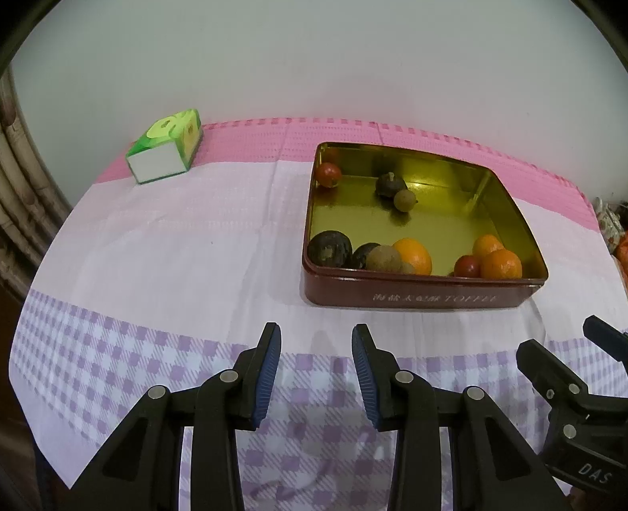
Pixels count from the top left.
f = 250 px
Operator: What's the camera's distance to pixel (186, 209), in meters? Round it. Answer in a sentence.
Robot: From the viewpoint of this photo, pixel (186, 209) is 0.27m away.
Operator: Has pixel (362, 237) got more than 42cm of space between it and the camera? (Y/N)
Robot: N
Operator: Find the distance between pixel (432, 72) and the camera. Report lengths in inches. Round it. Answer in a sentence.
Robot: Seen from the camera, pixel (432, 72) lies at a depth of 12in.
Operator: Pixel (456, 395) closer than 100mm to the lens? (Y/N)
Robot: Y
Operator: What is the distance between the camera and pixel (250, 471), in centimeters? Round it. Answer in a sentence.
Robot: From the viewpoint of this photo, pixel (250, 471) is 12cm away.
